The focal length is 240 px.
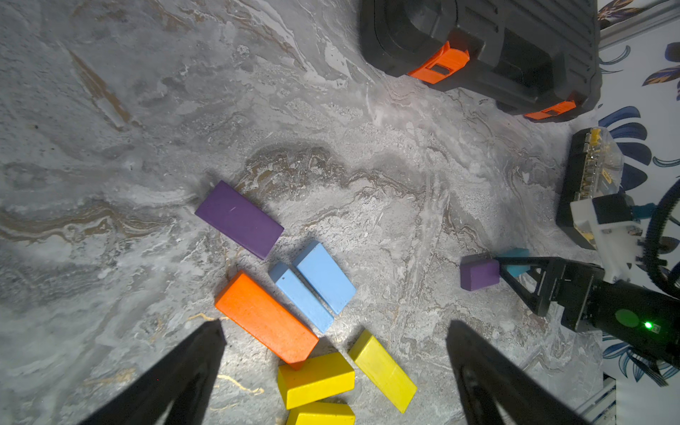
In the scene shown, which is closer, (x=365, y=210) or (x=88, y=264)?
(x=88, y=264)

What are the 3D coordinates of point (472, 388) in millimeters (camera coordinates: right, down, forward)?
(47, 60, 82)

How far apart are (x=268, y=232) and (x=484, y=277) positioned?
0.284 meters

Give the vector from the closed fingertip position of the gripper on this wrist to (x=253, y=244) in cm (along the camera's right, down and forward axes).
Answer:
(-6.3, -1.9, 8.8)

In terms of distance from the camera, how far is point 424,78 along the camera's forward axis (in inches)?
10.01

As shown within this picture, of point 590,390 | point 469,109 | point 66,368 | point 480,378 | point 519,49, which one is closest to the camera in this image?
point 480,378

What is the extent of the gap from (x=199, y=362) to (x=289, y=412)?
6.95 inches

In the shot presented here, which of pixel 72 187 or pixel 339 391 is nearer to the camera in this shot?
pixel 72 187

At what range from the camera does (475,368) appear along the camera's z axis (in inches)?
3.11

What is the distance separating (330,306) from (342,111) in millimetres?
174

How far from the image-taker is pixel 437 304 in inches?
11.47

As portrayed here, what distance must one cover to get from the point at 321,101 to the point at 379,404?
29.8 cm

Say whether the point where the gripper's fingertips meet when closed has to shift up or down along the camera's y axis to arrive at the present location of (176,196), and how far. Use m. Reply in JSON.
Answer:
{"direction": "up", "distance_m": 0.054}

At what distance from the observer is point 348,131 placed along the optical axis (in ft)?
0.791

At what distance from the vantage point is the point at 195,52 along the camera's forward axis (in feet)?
0.599

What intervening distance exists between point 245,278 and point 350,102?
0.598ft

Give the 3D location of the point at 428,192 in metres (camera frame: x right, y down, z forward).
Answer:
(0.113, -0.011, 0.289)

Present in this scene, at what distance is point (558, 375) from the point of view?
0.419 metres

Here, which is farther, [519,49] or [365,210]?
[519,49]

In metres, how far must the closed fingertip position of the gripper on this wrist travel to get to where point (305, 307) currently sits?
0.098

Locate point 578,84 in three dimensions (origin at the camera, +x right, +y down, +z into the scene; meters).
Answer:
(0.311, -0.139, 0.301)

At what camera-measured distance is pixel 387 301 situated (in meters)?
0.258

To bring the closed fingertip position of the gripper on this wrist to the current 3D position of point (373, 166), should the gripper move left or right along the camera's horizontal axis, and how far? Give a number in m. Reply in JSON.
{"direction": "right", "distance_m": 0.041}

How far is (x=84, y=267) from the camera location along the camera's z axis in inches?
5.99

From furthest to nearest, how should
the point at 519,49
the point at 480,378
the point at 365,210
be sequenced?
the point at 519,49
the point at 365,210
the point at 480,378

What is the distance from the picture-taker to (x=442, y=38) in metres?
0.200
